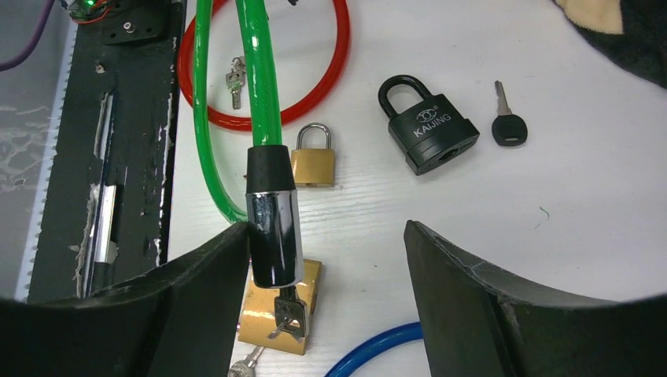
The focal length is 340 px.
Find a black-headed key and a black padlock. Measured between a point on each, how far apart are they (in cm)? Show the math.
Black-headed key: pixel (507, 129), depth ~ 27.8 cm
Black padlock: pixel (432, 135), depth ~ 26.1 cm
Difference in the image plane ~ 6.8 cm
Depth difference = 27.8 - 26.1 = 1.7 cm
Straight-line distance = sqrt(difference in the image plane**2 + depth difference**2) = sqrt(6.8**2 + 1.7**2) = 7.0 cm
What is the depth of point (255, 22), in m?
0.14
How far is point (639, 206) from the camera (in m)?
0.26
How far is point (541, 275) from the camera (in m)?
0.25
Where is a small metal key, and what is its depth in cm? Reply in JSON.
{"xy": [292, 314], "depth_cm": 14.1}
